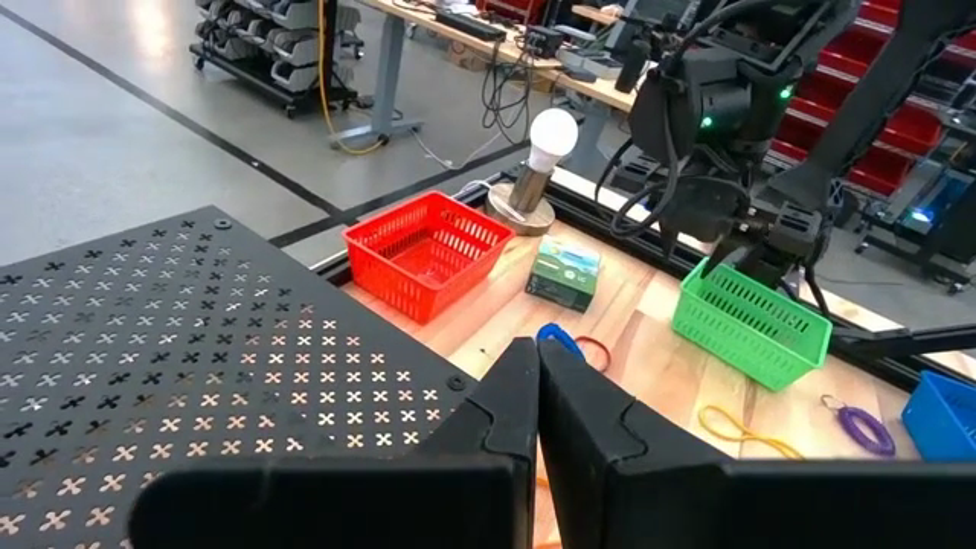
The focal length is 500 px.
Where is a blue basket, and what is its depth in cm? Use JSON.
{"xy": [940, 409], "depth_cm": 47.5}
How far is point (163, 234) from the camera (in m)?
0.267
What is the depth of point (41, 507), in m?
0.153
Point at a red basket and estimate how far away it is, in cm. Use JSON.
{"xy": [424, 250], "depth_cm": 56.1}
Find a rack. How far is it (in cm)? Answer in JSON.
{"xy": [260, 32], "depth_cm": 267.8}
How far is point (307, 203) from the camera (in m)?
2.164
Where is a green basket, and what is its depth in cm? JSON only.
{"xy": [787, 327], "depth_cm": 57.0}
